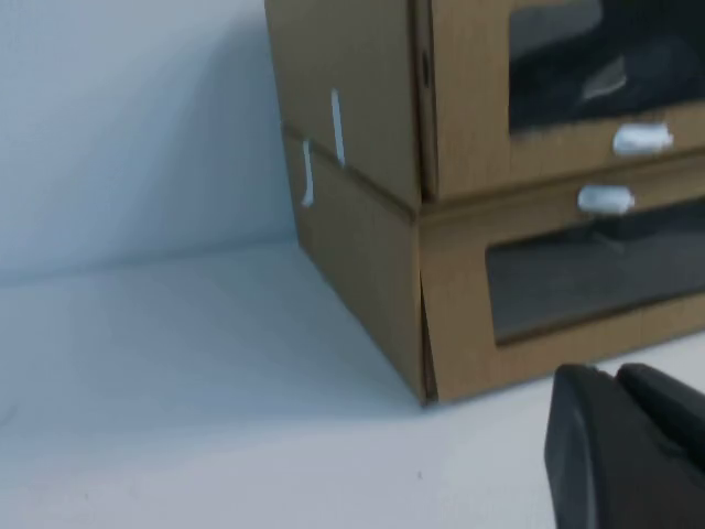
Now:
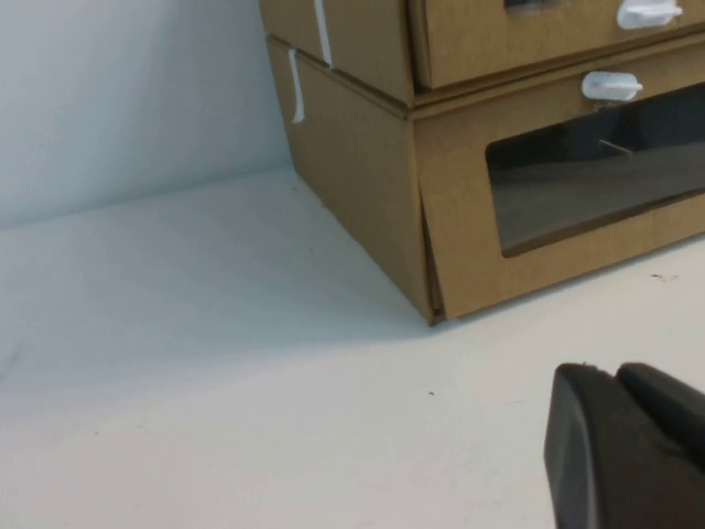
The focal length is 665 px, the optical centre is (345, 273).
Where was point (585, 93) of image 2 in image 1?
[580, 205]
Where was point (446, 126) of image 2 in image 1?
[450, 230]
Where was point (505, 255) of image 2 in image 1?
[498, 345]
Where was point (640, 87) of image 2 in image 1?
[632, 202]
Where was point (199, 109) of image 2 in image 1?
[212, 182]
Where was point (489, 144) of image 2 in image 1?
[490, 245]
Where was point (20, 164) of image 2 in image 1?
[36, 227]
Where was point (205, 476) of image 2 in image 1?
out of view
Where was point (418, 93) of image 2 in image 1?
[425, 201]
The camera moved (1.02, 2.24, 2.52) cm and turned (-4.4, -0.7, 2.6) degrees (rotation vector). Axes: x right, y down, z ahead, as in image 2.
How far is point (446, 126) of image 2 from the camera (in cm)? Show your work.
Match in image 1: (450, 230)
Lens distortion: small
Without the rotation = (450, 230) rotated by (4.4, 0.7, -2.6) degrees = (456, 173)
Shift in y = 173 - 126 = 47 px
Pixels from centre = 173 - 273 = -100 px
Depth = (focal length * move down - pixels from centre * move ahead) / shift = (665 * 2.24 - (-100) * 2.52) / 47 = (1489.6 - (-252)) / 47 = 1741.6 / 47 = 37.1 cm
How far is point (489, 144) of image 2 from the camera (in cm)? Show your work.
Match in image 1: (490, 245)
Lens distortion: small
Without the rotation = (490, 245) rotated by (4.4, 0.7, -2.6) degrees = (497, 187)
Shift in y = 187 - 144 = 43 px
Pixels from centre = 187 - 273 = -86 px
Depth = (focal length * move down - pixels from centre * move ahead) / shift = (665 * 2.24 - (-86) * 2.52) / 43 = (1489.6 - (-216.72)) / 43 = 1706.32 / 43 = 39.7 cm
